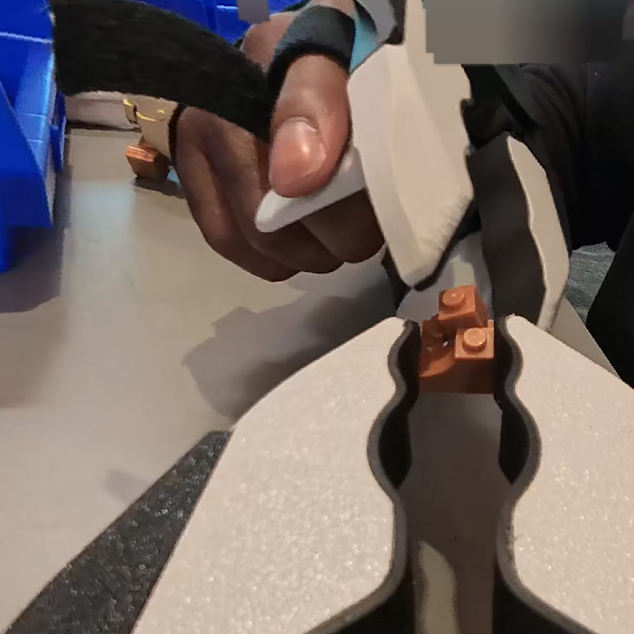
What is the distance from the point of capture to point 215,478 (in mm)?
89

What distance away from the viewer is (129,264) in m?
0.348

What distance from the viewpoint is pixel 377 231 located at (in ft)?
0.714

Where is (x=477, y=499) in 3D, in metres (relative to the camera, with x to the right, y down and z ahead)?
(0.065, 0.072, 0.235)

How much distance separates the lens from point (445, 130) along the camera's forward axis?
0.471 feet

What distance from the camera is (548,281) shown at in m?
0.153

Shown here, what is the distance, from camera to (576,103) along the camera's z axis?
38.1 centimetres

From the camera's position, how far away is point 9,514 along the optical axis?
8.41 inches

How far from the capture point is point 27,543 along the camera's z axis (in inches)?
8.10

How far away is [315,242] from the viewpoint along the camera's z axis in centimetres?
22.8
